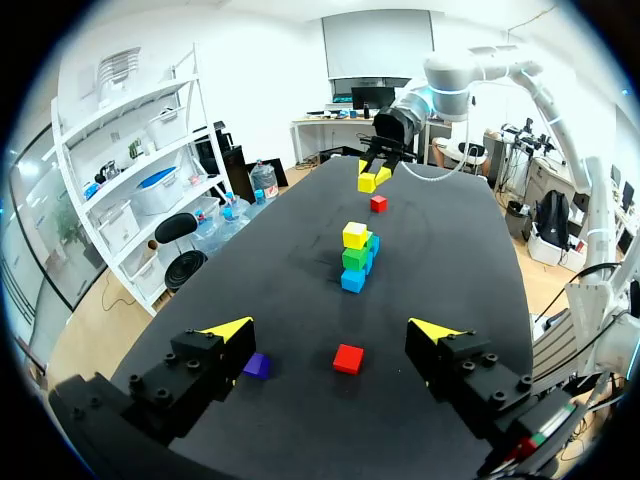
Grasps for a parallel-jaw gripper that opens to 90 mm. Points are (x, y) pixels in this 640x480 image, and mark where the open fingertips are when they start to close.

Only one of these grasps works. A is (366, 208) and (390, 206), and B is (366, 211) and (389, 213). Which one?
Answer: A

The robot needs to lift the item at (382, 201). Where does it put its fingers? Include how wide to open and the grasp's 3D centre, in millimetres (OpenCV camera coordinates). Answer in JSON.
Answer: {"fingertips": [[367, 206], [390, 208]], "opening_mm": 59, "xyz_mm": [125, -95, 526]}

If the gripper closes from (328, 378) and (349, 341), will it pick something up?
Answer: Yes

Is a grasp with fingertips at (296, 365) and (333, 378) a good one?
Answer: No

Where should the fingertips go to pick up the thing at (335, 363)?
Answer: [[330, 357], [368, 367]]

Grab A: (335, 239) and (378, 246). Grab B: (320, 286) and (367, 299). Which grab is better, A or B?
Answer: A

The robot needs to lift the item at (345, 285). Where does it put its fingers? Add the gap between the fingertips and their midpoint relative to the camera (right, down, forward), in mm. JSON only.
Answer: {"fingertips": [[332, 241], [378, 253]], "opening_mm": 81, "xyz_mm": [40, 4, 340]}

